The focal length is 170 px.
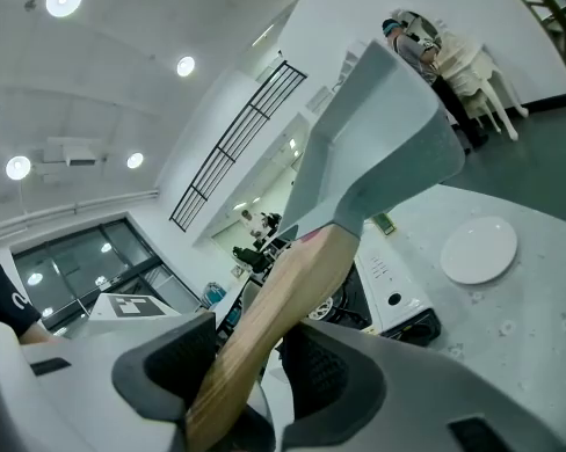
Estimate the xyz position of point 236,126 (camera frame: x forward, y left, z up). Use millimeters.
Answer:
(4507, 1252, 2845)

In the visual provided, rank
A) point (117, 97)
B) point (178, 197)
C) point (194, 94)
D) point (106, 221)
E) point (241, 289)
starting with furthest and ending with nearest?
point (178, 197), point (194, 94), point (106, 221), point (117, 97), point (241, 289)

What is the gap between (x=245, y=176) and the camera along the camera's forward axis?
474.7cm

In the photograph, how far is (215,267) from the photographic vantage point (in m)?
5.749

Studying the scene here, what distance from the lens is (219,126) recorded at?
15.041ft

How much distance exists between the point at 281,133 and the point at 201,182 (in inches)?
111.92

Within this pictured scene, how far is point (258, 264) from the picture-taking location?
3.496 meters

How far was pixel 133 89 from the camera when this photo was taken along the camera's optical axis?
2.791 m

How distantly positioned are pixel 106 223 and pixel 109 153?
6.932ft

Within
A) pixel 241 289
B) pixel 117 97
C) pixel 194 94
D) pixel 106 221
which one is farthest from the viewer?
pixel 194 94

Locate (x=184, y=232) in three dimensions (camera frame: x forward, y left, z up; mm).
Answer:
(5581, 3442, -217)

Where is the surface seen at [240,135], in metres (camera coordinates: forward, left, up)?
(4.561, 1.127, 2.594)

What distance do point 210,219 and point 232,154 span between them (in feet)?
6.941

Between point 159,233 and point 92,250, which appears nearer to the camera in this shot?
point 92,250

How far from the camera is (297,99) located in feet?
13.039

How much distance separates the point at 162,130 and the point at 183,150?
94.3cm

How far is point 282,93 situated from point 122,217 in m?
6.127

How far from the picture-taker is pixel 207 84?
4.322m

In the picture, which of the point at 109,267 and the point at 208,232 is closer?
the point at 109,267

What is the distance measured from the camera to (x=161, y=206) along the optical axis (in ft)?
18.243

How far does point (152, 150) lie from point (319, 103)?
5376mm

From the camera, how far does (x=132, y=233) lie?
4299 mm

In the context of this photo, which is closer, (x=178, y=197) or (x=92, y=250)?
(x=92, y=250)
